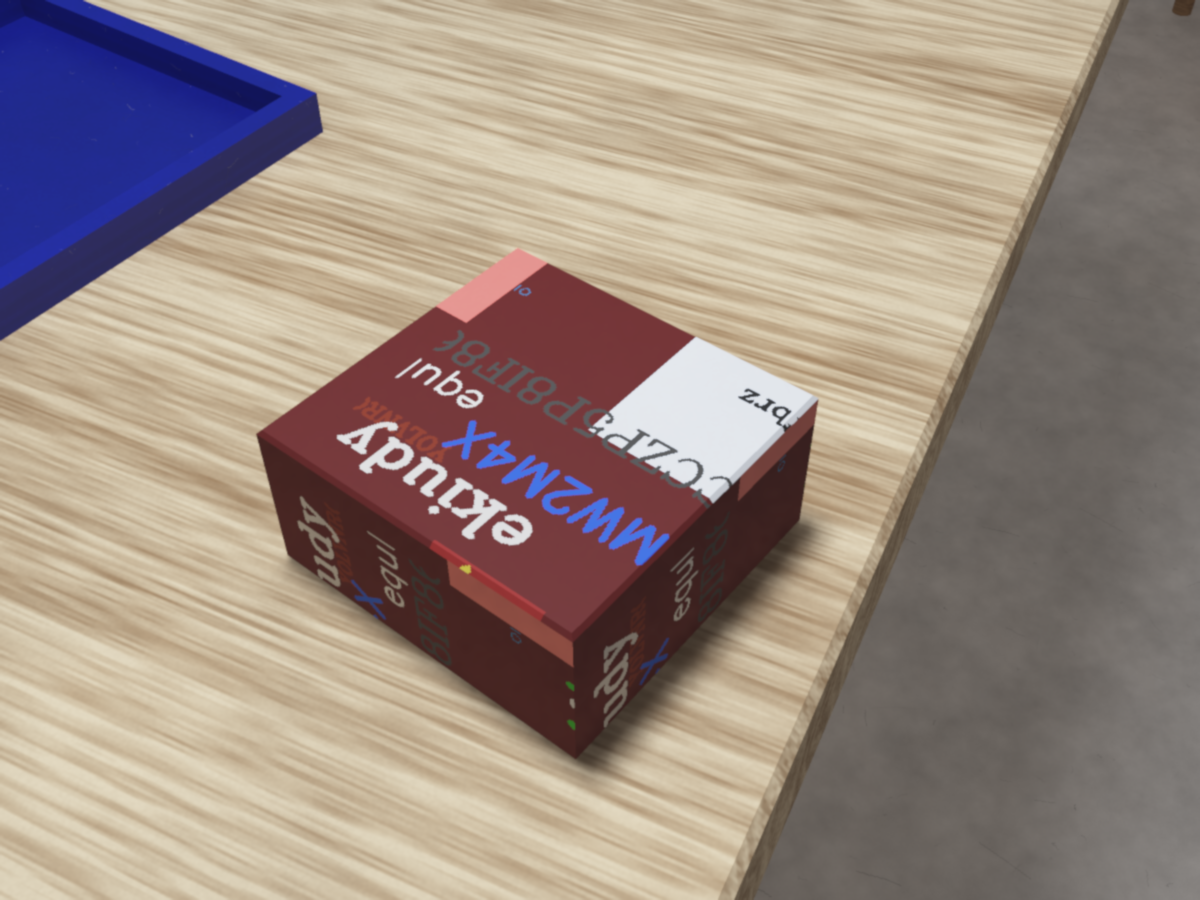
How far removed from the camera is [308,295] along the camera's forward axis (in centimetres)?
29.8

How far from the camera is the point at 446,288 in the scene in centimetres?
30.0

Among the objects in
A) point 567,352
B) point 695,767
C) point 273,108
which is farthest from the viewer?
point 273,108

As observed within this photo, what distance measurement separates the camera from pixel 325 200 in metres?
0.32

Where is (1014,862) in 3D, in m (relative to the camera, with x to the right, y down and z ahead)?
(0.321, 0.319, 1.025)

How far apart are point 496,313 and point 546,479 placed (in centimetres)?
4.3

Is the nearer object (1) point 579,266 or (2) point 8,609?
(2) point 8,609

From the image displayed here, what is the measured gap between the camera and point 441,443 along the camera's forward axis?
21.8 cm

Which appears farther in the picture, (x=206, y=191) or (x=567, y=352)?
(x=206, y=191)

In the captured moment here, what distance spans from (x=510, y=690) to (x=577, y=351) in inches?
2.39

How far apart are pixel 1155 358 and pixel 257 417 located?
4.439 ft

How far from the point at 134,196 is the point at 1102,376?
4.224 ft

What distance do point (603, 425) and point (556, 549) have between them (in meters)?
0.03

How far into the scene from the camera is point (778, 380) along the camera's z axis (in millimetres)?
229

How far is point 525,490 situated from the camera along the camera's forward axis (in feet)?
0.69

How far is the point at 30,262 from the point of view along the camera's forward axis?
0.945ft

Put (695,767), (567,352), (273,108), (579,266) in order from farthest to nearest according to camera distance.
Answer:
(273,108) → (579,266) → (567,352) → (695,767)

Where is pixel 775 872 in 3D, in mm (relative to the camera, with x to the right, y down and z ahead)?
(135, 325, 1019)

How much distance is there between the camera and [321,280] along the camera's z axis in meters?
0.30

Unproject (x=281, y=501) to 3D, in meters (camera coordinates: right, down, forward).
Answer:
(-0.055, 0.009, 0.231)

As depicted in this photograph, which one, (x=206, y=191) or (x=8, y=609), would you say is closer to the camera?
(x=8, y=609)

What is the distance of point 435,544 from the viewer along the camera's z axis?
7.99 inches

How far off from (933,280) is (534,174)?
0.10m
